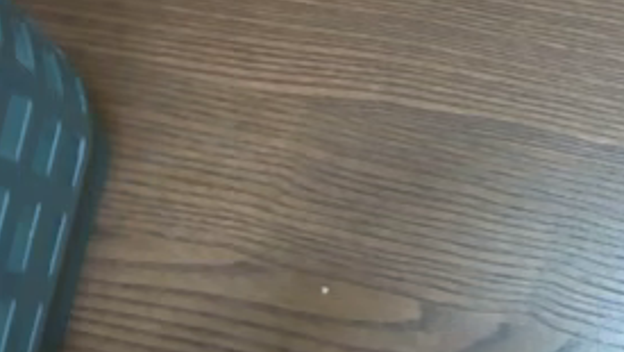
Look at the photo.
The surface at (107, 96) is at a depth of 38 centimetres.
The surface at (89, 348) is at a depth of 35 centimetres.
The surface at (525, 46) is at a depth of 34 centimetres.
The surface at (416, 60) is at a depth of 35 centimetres.
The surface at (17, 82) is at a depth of 27 centimetres.
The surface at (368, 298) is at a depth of 33 centimetres.
